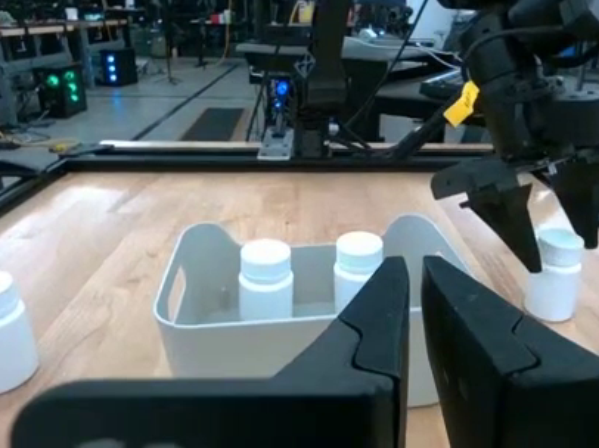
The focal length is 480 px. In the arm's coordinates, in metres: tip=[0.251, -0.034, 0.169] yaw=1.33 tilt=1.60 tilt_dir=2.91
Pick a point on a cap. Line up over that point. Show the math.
Cap: at (266, 254)
Where the gripper would land: below the image
Gap right in the image ≈ -0.079 m
Gap up in the image ≈ 0.209 m
Image right, in the arm's axes = (cos(yaw), sin(yaw)) = (cos(1.33), sin(1.33)) = (0.238, 0.971)
Image up, in the arm's axes = (-sin(yaw), cos(yaw)) = (-0.971, 0.238)
Move = gap right · image right + gap up · image up = -0.079 · (0.238, 0.971) + 0.209 · (-0.971, 0.238) = (-0.222, -0.027) m
New position = tip + move = (0.251, -0.034) + (-0.222, -0.027) = (0.029, -0.061) m
Length of the move = √((-0.222)² + (-0.027)²) = 0.224 m
Lined up to begin with (within 0.02 m)? 0.224 ≥ 0.02, so no
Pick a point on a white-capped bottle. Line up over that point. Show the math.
White-capped bottle: at (357, 264)
Where the gripper would land: below the image
Gap right in the image ≈ -0.013 m
Gap up in the image ≈ 0.214 m
Image right, in the arm's axes = (cos(yaw), sin(yaw)) = (cos(1.33), sin(1.33)) = (0.238, 0.971)
Image up, in the arm's axes = (-sin(yaw), cos(yaw)) = (-0.971, 0.238)
Move = gap right · image right + gap up · image up = -0.013 · (0.238, 0.971) + 0.214 · (-0.971, 0.238) = (-0.211, 0.038) m
New position = tip + move = (0.251, -0.034) + (-0.211, 0.038) = (0.040, 0.004) m
Length of the move = √((-0.211)² + 0.038²) = 0.214 m
Lined up to begin with (within 0.02 m)? 0.214 ≥ 0.02, so no
